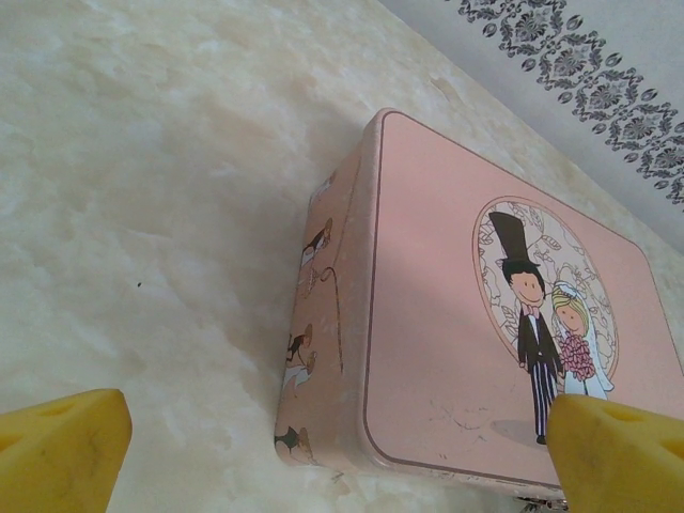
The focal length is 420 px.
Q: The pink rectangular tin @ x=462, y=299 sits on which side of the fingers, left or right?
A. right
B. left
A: A
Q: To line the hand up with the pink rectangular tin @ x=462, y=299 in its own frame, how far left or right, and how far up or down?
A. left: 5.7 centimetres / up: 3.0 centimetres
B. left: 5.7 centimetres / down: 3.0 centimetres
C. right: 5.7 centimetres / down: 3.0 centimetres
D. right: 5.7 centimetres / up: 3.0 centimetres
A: C
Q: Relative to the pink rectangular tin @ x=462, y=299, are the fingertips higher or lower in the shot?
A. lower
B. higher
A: A
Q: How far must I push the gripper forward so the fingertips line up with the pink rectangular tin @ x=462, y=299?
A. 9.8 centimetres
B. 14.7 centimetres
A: A
